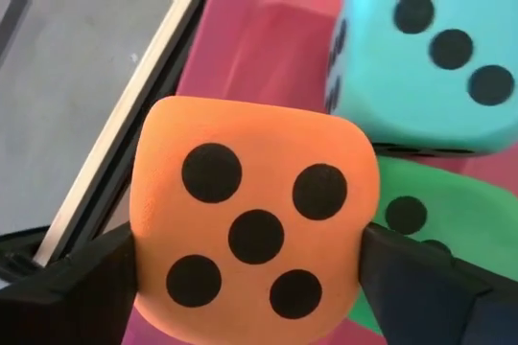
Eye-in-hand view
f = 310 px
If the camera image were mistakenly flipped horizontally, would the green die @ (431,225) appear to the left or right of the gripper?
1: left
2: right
1
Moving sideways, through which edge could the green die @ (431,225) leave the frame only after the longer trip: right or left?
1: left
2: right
1
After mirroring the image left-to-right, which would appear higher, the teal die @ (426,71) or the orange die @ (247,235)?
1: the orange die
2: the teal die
2
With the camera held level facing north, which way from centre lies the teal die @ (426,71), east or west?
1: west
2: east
2
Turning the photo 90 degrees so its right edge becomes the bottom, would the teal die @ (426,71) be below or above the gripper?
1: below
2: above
1
